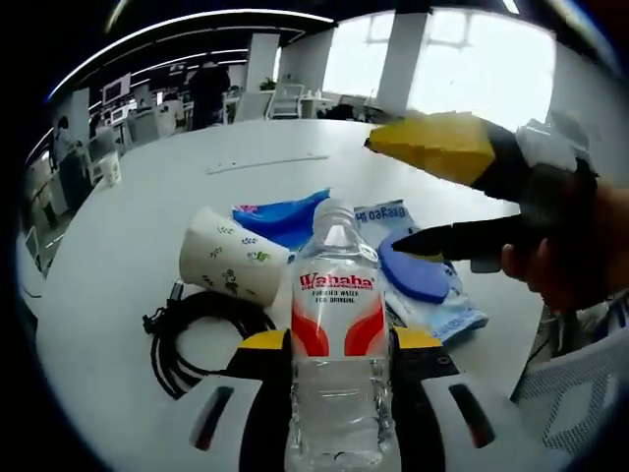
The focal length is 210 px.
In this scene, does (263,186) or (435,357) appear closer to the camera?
(435,357)

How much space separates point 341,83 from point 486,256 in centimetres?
426.4

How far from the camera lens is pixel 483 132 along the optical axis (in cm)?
4.9

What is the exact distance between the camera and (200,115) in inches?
68.55

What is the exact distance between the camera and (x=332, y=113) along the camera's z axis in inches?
91.47

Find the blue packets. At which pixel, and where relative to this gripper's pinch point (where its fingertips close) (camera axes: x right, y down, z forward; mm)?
(286, 218), offset (-54, -79, 118)

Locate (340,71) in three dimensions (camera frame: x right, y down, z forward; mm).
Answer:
(126, -3276, 2992)

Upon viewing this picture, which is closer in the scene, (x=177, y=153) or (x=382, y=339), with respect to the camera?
(x=382, y=339)

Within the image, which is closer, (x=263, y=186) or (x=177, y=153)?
(x=263, y=186)

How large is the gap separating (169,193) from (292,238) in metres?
0.29

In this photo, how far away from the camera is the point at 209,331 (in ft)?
0.49

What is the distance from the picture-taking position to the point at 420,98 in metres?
2.05

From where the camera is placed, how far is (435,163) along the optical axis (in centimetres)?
6.3

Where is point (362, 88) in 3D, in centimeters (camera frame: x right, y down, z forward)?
(47.7, -260.8, 279.0)

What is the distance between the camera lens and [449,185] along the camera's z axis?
0.52 metres

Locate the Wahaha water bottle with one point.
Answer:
[336, 333]

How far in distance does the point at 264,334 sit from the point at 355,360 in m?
0.05

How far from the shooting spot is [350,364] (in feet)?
0.25

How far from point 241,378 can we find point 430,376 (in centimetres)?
7.4
